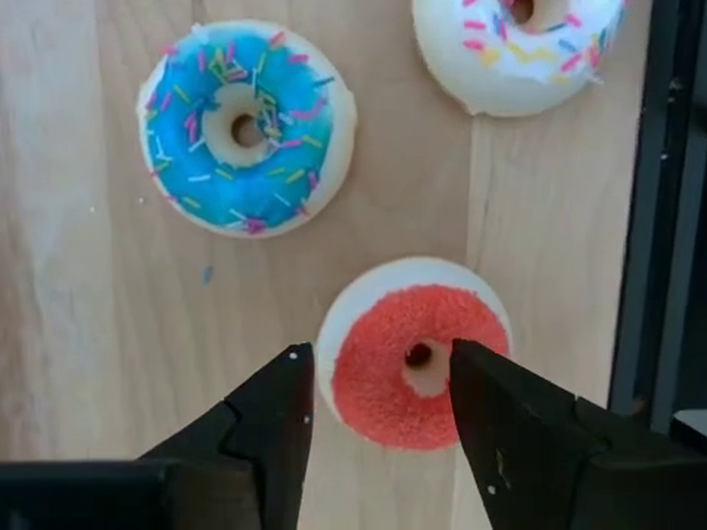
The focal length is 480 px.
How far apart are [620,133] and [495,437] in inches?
3.67

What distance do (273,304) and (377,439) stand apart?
0.04 meters

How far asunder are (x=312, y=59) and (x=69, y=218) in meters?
0.07

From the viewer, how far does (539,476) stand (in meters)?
0.07

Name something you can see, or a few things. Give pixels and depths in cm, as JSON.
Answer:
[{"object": "black frame rail", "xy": [669, 221], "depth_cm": 13.7}, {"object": "red-orange donut", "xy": [358, 386], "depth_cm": 11.8}]

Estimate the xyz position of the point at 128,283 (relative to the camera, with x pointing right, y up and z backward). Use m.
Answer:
(-0.061, -0.005, -0.126)

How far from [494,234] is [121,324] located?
0.10 metres

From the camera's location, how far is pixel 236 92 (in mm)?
108

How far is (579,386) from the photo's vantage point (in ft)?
0.47

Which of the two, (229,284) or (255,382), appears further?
(229,284)

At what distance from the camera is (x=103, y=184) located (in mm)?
121

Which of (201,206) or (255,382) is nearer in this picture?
(255,382)

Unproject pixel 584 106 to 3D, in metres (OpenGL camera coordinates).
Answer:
(0.060, 0.042, -0.127)

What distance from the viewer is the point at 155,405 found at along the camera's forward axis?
13.2 centimetres

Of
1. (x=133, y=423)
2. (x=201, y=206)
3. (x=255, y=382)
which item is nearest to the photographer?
(x=255, y=382)

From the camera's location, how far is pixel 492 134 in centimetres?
12.7

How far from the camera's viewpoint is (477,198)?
0.426 feet

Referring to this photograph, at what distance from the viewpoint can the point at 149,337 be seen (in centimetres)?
12.9
